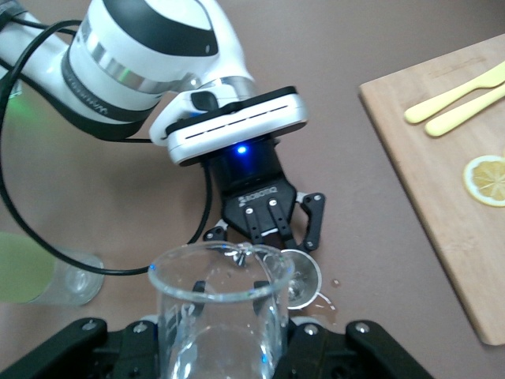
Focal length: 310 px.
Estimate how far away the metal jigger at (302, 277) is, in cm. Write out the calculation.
True span ≈ 4.7 cm
Endpoints: (300, 250), (306, 306)
Apparent span = √((306 - 300)² + (306 - 250)²) = 56 px
Depth = focal length · true span / apparent span = 310 · 4.7 / 56 = 26.0 cm
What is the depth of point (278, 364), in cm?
8.8
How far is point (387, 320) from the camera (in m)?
0.323
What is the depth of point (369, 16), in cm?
48.2
